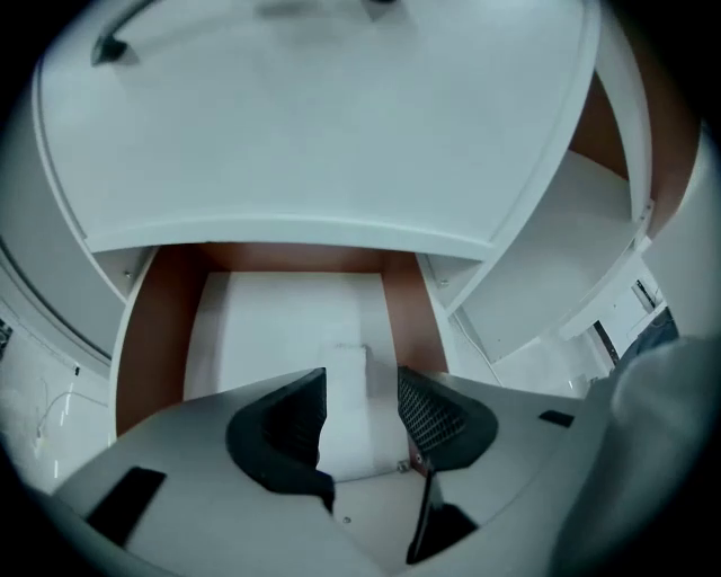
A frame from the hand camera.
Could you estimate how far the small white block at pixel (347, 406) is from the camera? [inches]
About 7.1in from the camera.
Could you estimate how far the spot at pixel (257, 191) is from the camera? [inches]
About 2.8in from the camera.
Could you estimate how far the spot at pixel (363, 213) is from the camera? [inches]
About 3.5in from the camera.
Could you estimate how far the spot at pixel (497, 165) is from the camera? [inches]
About 2.7in from the camera.
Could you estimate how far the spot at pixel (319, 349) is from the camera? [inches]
About 8.4in from the camera.
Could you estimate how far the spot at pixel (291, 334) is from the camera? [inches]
About 8.5in from the camera.
